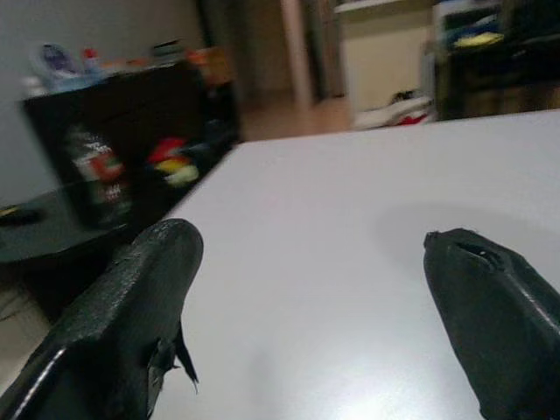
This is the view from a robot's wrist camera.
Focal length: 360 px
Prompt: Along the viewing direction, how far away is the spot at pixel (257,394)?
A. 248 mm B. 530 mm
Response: A

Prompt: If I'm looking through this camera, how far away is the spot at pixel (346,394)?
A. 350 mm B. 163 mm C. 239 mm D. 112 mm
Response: C

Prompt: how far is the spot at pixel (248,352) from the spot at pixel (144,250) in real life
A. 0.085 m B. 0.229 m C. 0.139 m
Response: B

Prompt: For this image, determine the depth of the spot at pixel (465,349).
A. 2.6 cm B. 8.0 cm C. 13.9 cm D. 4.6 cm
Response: B

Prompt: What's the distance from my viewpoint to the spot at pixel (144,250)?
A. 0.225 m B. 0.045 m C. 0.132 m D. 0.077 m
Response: D

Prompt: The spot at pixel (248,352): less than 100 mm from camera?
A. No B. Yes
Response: A

